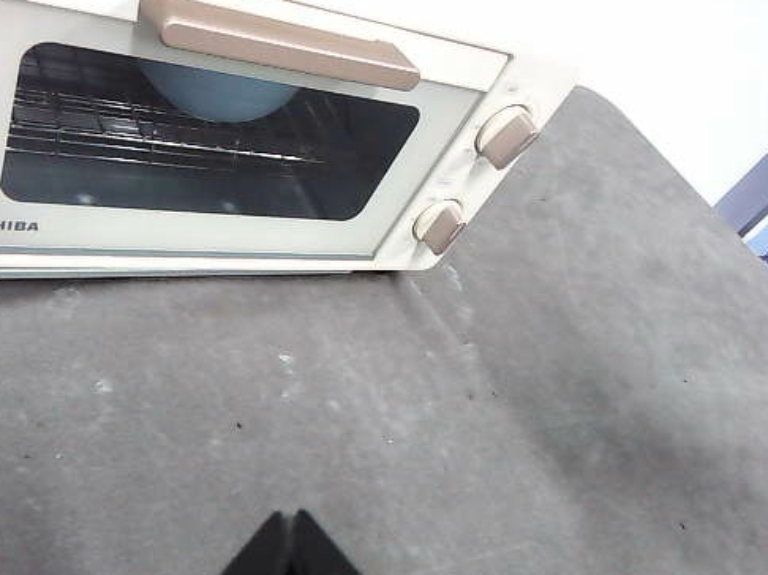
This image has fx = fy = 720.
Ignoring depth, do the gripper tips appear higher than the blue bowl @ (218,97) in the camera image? no
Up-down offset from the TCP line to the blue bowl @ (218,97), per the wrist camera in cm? up: 6.7 centimetres
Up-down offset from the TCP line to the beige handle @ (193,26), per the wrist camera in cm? up: 9.4 centimetres
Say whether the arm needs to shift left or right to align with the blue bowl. left
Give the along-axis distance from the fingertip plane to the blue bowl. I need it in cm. around 27.8 centimetres
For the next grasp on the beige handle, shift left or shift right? left
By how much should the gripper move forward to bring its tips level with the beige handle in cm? around 21.1 centimetres
